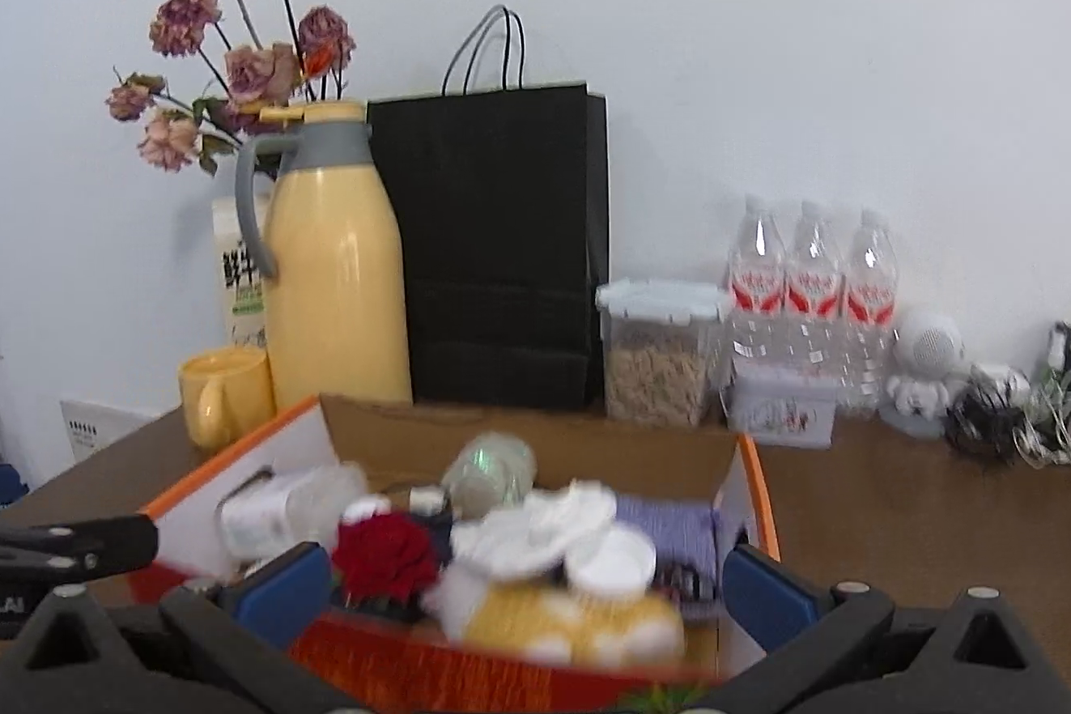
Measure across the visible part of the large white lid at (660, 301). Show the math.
Real span ≈ 12.3 cm
Opposite edges: (597, 296), (730, 307)
Span in the image = √((730 - 597)² + (307 - 296)²) = 133 px
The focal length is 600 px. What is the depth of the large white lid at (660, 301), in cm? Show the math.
Depth = focal length · real span / span in the image = 600 · 12.3 / 133 = 55.5 cm
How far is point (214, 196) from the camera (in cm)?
78.0
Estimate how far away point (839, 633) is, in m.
0.072
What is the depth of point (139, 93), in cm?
55.0
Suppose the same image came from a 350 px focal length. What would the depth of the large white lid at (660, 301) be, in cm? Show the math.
Depth = focal length · real span / span in the image = 350 · 12.3 / 133 = 32.4 cm
